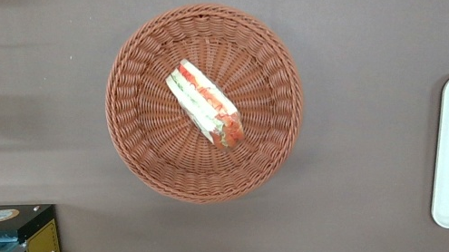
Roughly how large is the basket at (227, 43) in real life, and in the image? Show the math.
Actual span ≈ 28.8 cm
Edge pixels: (134, 33), (273, 173)
Apparent span = √((273 − 134)² + (173 − 33)²) = 197 px
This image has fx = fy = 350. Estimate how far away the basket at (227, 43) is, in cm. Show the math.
Depth = focal length × actual span / apparent span = 350 × 28.8 / 197 = 51.2 cm
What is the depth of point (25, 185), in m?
0.612
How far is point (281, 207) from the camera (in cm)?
61.4
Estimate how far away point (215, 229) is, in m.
0.626
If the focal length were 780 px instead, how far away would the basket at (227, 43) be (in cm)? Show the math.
Depth = focal length × actual span / apparent span = 780 × 28.8 / 197 = 114.0 cm
